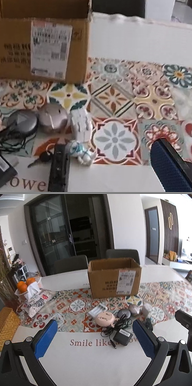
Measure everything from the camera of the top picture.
front-most of the dark grey disc at (22, 120), point (35, 109) ... The dark grey disc at (22, 120)
the open cardboard box at (34, 38) camera range ... 14in
distance from camera to the silver mouse at (53, 117) ... 14in
point (146, 127) compared to point (84, 168), nearer ... Point (84, 168)
more distant: point (109, 65) or point (0, 188) ... Point (109, 65)
farther from viewpoint point (34, 72) vs point (102, 45) ... Point (102, 45)
range the silver mouse at (53, 117) to the dark grey disc at (22, 120) ... 2in
